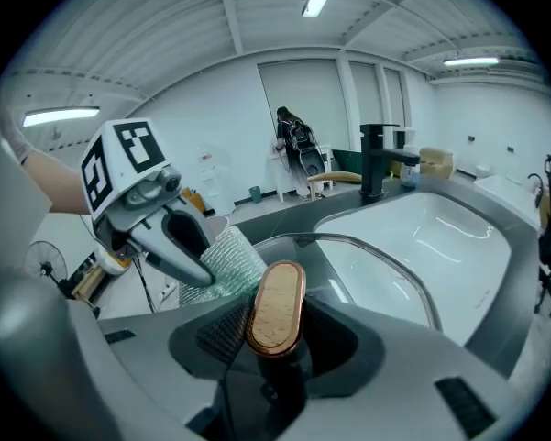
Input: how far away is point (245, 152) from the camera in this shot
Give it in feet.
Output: 8.0 ft
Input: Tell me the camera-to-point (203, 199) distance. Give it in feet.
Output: 9.1 ft
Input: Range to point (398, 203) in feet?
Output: 0.9 ft
